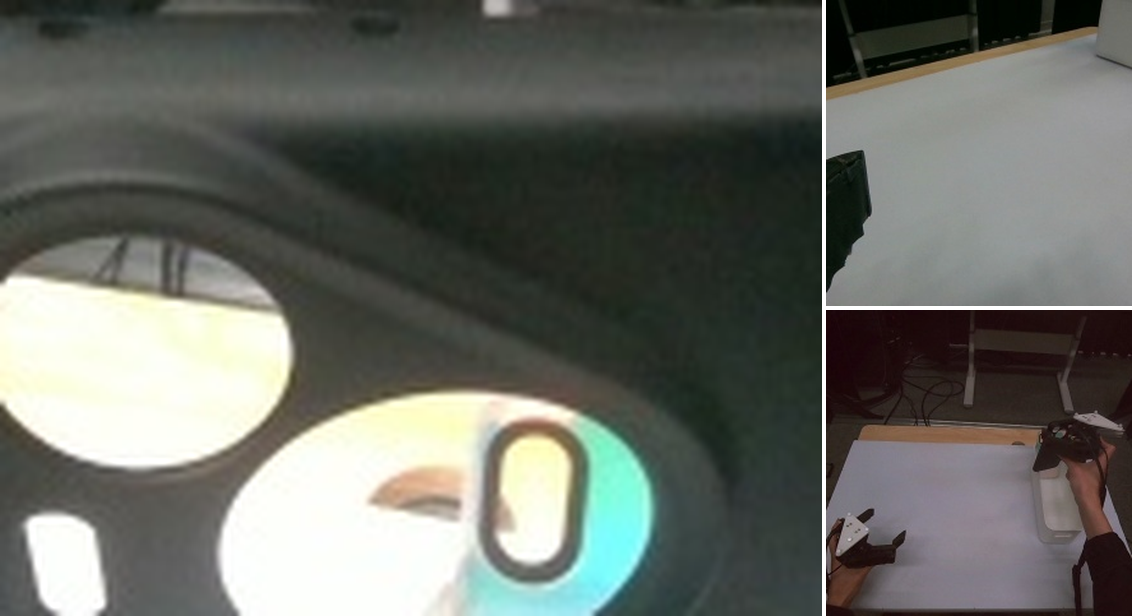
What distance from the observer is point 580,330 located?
7.4 centimetres

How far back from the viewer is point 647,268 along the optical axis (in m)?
0.074

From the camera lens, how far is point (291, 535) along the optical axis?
370 millimetres

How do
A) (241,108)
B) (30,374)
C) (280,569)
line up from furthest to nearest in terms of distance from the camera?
(30,374) > (280,569) > (241,108)

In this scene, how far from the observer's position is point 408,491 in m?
0.389

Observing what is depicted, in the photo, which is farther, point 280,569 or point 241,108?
point 280,569

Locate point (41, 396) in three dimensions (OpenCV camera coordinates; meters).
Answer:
(-0.137, 0.033, 0.439)

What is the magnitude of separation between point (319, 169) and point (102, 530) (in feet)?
0.105

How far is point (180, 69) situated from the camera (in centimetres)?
6.9

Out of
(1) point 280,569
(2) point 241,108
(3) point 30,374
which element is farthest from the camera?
(3) point 30,374

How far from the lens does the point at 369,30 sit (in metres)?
0.073

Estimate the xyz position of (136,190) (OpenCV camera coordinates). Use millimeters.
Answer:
(-16, -7, 67)

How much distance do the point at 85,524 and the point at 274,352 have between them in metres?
0.373

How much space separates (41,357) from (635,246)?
1.351 ft

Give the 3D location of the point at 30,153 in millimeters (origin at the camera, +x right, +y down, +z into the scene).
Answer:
(-22, -9, 67)

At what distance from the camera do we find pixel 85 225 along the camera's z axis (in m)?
0.068

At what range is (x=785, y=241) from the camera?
74 mm

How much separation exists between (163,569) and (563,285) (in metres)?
0.035

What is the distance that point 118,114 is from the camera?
0.067 metres

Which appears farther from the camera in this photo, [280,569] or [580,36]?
[280,569]

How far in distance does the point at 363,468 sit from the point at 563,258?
334mm
